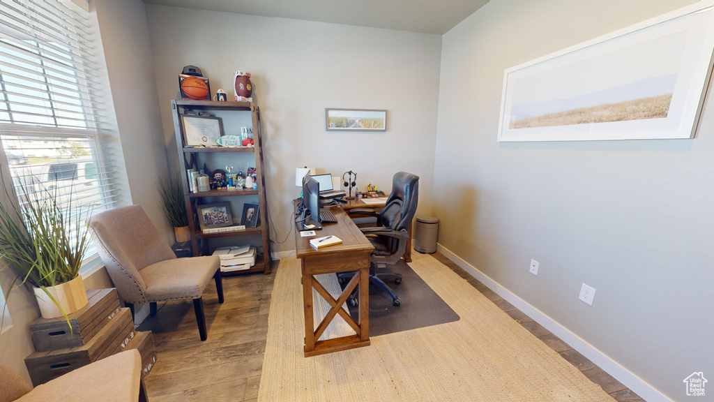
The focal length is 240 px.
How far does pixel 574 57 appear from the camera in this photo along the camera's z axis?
5.14 feet

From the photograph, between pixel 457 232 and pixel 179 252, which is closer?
pixel 179 252

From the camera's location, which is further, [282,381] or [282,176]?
[282,176]

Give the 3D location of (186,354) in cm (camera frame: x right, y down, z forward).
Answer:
(-116, 105, 161)

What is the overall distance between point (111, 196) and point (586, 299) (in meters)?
3.54

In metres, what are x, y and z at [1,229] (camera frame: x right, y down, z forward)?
(-1.58, 0.13, 1.05)

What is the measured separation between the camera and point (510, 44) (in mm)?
2035

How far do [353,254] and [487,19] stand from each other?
2543 millimetres

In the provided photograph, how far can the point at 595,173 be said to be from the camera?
1.51 meters

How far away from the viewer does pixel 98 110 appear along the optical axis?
177 centimetres

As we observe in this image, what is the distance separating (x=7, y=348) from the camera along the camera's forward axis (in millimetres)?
1028

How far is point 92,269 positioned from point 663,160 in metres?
3.42

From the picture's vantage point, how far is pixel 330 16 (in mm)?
2504

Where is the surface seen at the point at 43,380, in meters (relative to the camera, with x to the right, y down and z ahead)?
(-1.50, 0.86, 1.13)

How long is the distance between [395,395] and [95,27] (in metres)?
3.17

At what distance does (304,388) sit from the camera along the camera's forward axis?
138cm

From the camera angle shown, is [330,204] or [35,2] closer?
[35,2]

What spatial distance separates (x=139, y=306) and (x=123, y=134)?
1.37 metres

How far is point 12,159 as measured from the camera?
1.18 m

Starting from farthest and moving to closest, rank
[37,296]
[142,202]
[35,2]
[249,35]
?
[249,35]
[142,202]
[35,2]
[37,296]

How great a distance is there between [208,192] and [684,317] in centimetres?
349

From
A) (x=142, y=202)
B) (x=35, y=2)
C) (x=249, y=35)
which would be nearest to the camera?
(x=35, y=2)

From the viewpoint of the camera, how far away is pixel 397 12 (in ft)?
7.93
